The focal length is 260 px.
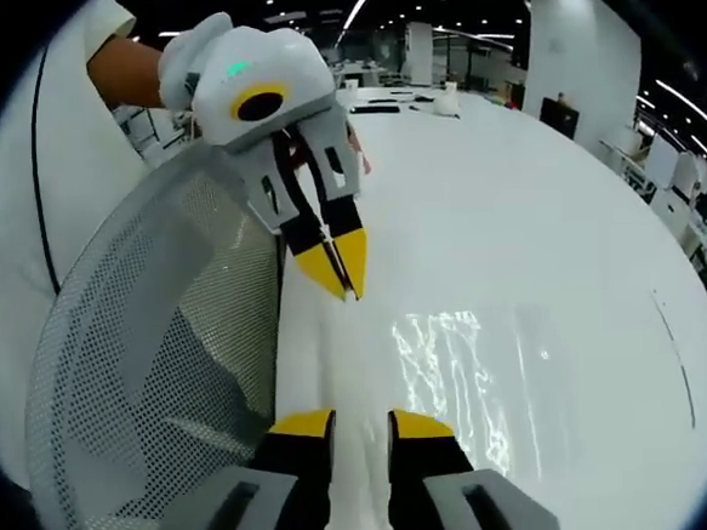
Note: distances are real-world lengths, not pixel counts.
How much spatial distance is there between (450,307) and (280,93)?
22.0 centimetres

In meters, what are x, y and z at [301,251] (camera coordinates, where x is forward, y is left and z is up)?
(0.165, 0.034, 0.009)

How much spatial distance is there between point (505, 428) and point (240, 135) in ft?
0.900

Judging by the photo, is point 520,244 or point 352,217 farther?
point 520,244

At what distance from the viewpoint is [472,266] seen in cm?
26.3

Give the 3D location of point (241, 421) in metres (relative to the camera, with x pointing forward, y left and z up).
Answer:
(0.166, 0.093, -0.126)

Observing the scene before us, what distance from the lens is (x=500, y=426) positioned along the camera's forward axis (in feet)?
0.484

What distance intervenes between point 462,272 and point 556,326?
0.403 ft

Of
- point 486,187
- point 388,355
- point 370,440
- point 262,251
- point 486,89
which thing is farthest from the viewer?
point 486,89

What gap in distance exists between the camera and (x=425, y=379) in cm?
18.5

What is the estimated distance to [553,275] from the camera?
9.70 inches

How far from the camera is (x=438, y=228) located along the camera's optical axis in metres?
0.310

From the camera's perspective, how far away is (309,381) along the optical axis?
19.0cm

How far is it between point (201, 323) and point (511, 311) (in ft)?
0.945

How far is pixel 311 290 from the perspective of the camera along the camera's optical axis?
256 mm

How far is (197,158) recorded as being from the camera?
238 mm

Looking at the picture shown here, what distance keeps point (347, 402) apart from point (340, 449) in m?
0.039

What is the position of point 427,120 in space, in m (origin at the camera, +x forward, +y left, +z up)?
(0.671, -0.221, 0.446)

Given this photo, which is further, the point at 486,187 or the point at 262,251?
the point at 486,187

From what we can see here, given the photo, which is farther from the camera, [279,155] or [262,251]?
[262,251]

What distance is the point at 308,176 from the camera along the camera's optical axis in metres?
0.429

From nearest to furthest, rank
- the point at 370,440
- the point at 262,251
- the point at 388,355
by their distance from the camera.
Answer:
1. the point at 370,440
2. the point at 388,355
3. the point at 262,251

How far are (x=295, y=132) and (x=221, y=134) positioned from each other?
5.2cm
